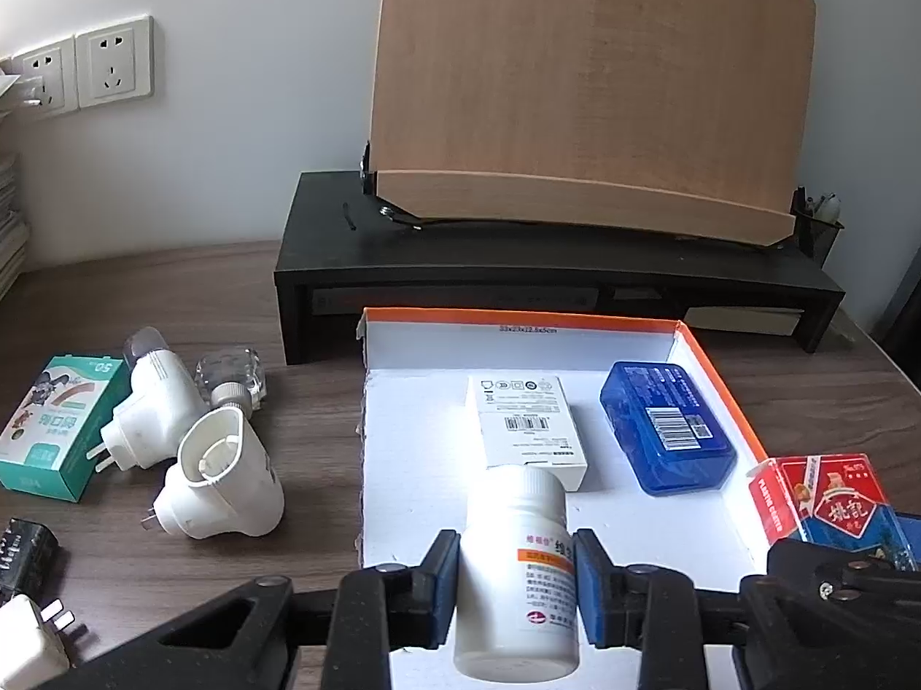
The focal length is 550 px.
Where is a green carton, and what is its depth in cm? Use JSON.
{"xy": [57, 433], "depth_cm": 24.3}
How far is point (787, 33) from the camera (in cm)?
36.5
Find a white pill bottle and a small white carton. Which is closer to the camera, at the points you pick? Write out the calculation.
White pill bottle: at (516, 571), depth ≈ 13.0 cm
Small white carton: at (529, 425), depth ≈ 31.6 cm
Depths: 13.0 < 31.6
Closer to the camera: white pill bottle
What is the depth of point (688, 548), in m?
0.303
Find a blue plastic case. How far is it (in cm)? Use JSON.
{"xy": [666, 425], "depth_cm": 32.6}
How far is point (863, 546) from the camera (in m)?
0.165
